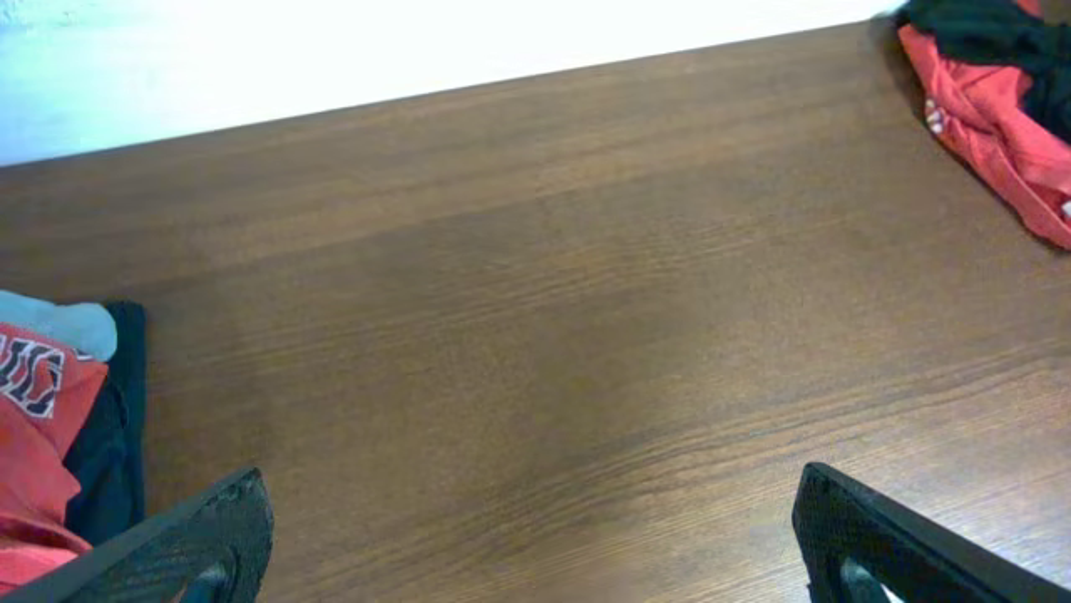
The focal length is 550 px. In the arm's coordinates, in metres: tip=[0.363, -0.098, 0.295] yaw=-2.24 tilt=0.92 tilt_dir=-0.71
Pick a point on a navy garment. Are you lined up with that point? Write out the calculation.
Navy garment: pixel (106, 510)
Where the gripper would land if lowered straight down: (505, 551)
Error right in the picture ≈ -0.250 m
Error up in the picture ≈ 0.018 m
Picture right, in the arm's axes = (cos(yaw), sin(yaw)) = (cos(-2.24), sin(-2.24)) = (-0.620, -0.784)
Picture up, in the arm's axes = (-sin(yaw), cos(yaw)) = (0.784, -0.620)
Move = error right × picture right + error up × picture up = -0.250 × (-0.620, -0.784) + 0.018 × (0.784, -0.620) = (0.169, 0.185) m
New position = tip + move = (0.363, -0.098) + (0.169, 0.185) = (0.532, 0.087) m
Length of the move = √(0.169² + 0.185²) = 0.251 m
Lined up (within 0.02 m)? 0.251 ≥ 0.02, so no
